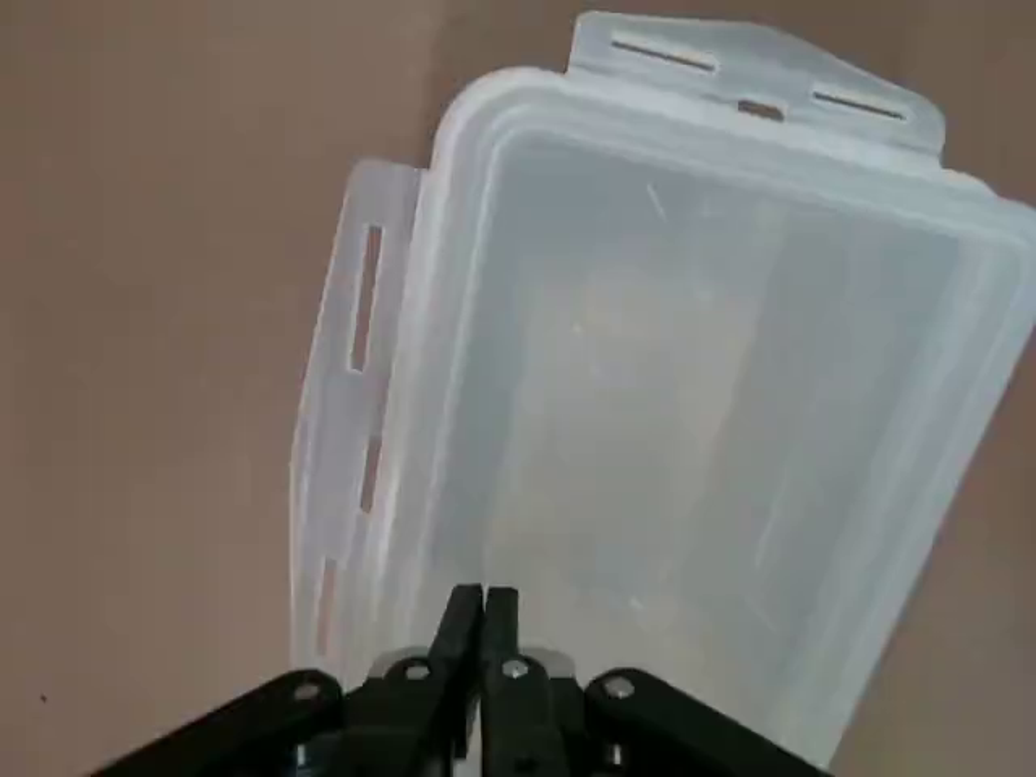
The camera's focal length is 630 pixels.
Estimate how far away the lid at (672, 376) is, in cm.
25.8
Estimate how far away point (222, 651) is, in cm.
32.4
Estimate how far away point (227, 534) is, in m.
0.302
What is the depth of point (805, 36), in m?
0.243
